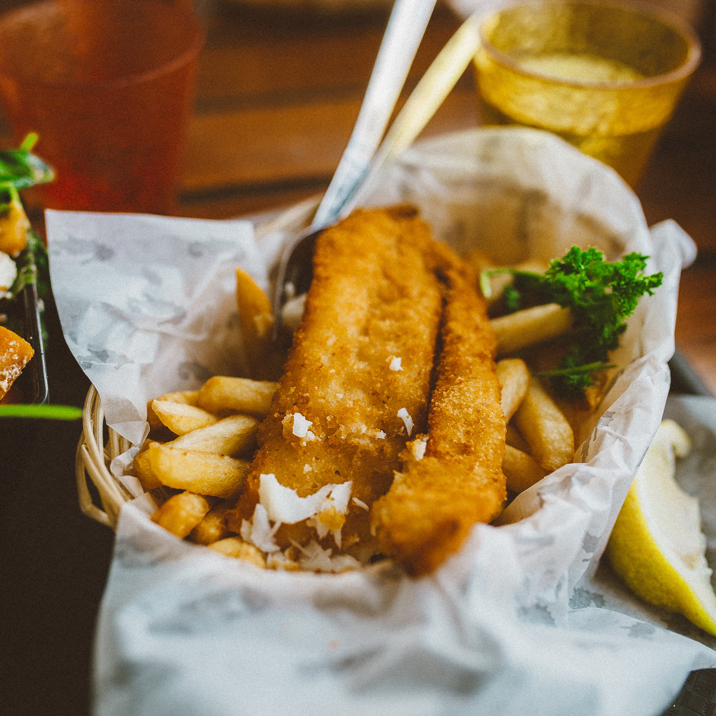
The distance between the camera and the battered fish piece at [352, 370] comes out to 11.9 inches.
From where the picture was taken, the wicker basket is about 11.5 inches away.
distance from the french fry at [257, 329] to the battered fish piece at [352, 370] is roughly 1.9 inches
